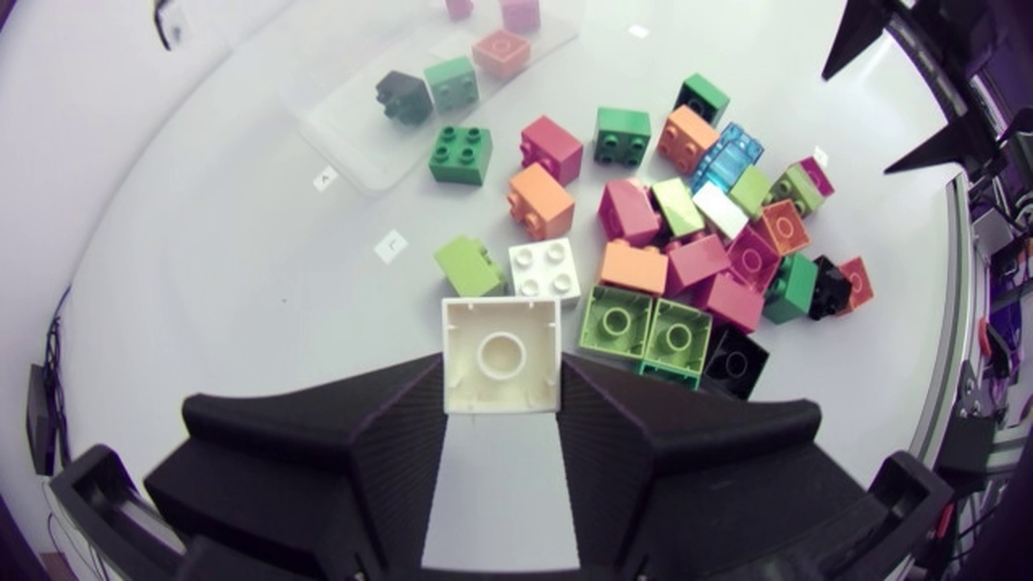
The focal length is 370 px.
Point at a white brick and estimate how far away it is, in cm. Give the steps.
Location: (502, 347)
Opposite edges: (500, 297), (502, 412)
Size in pixels = sqrt((502 - 500)^2 + (412 - 297)^2) = 115 px
Actual size ≈ 3.3 cm
Depth = focal length * actual size / size in pixels = 370 * 3.3 / 115 = 10.6 cm
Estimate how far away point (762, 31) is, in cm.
26.7
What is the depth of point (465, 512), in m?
0.16
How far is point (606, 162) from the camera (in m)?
0.22
